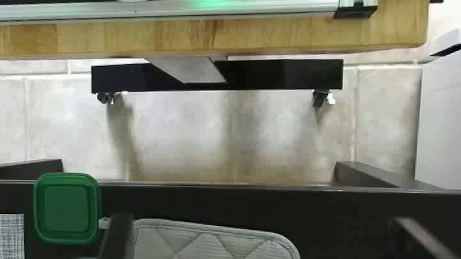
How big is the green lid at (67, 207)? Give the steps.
True span ≈ 9.0 cm
Edge pixels: (67, 173), (67, 244)
Span in pixels = 244 − 173 = 71 px
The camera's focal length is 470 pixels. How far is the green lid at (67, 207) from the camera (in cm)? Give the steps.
Depth = focal length × true span ÷ span in pixels = 470 × 9.0 ÷ 71 = 59.6 cm
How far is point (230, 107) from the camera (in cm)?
125.3
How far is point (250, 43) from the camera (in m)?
0.54
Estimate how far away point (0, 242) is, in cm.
61.0
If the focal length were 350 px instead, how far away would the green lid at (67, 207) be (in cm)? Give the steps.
Depth = focal length × true span ÷ span in pixels = 350 × 9.0 ÷ 71 = 44.4 cm
